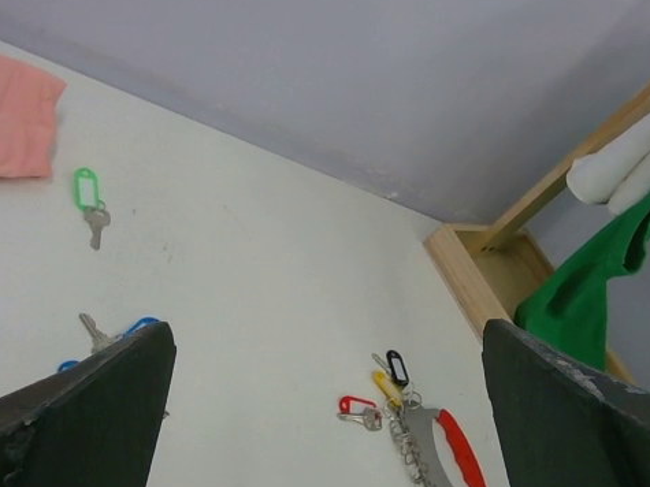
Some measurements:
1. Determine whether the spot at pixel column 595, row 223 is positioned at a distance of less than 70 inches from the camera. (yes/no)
yes
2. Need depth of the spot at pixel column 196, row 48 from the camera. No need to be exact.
69 centimetres
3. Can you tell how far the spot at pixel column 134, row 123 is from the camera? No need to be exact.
66 centimetres
